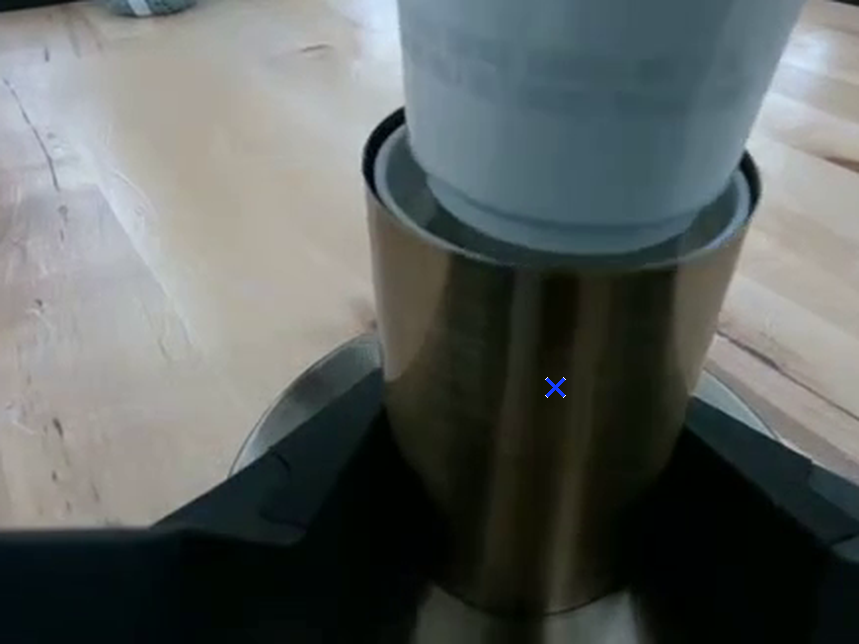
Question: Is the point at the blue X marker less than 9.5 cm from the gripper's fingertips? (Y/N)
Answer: Y

